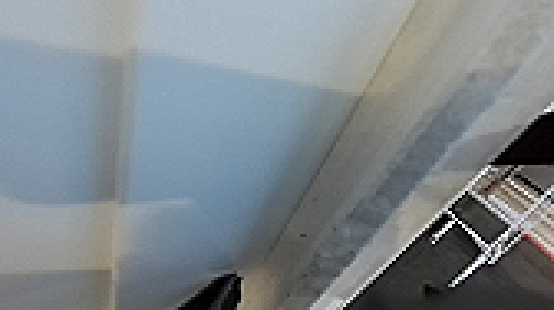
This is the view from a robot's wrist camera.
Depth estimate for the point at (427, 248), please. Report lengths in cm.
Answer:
174 cm.
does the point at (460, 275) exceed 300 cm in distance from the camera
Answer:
Nope.
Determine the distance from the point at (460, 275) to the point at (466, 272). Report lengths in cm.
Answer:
6 cm.
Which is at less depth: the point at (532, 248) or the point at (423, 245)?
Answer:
The point at (423, 245).
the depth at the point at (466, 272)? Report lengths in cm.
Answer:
168 cm.
